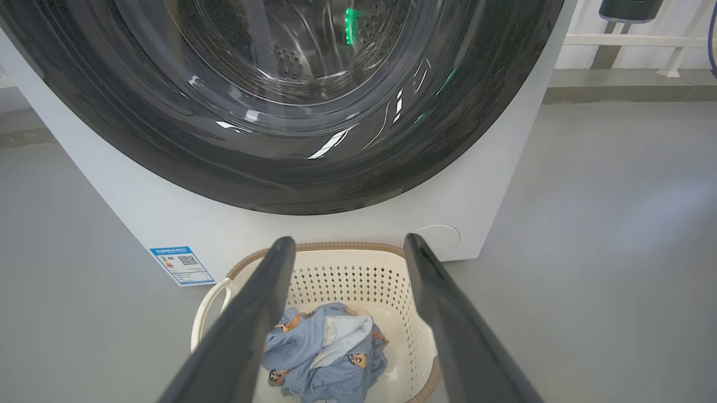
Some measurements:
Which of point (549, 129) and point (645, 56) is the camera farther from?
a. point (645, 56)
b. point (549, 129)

a. point (645, 56)

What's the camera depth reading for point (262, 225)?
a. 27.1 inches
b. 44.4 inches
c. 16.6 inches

c. 16.6 inches

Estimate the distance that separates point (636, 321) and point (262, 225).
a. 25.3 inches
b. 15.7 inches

a. 25.3 inches

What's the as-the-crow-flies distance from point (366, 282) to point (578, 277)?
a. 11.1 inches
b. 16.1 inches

b. 16.1 inches

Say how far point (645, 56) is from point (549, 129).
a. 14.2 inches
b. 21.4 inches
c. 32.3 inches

c. 32.3 inches

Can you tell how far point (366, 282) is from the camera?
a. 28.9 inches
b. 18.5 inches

b. 18.5 inches

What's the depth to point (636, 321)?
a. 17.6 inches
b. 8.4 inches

a. 17.6 inches

